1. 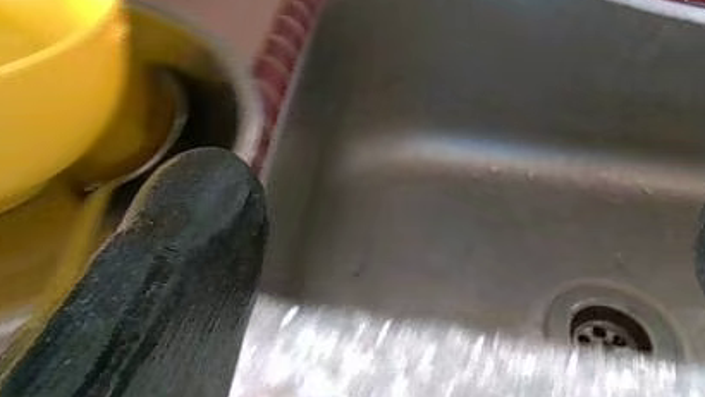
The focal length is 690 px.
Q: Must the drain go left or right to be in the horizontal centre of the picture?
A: left
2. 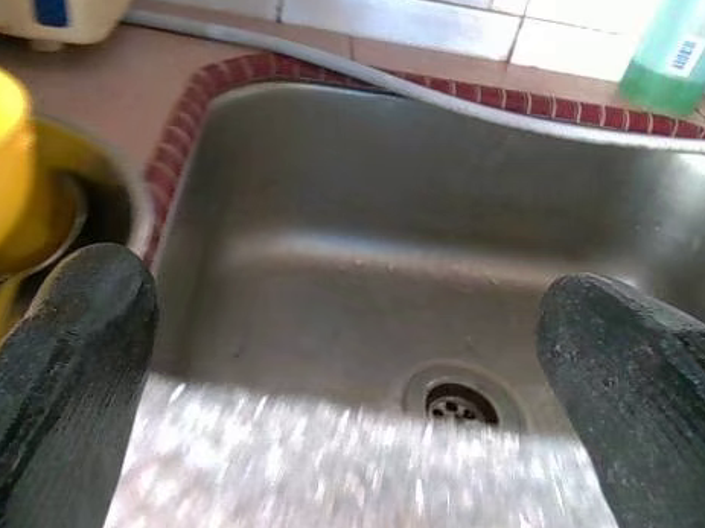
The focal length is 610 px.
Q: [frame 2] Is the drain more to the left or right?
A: right
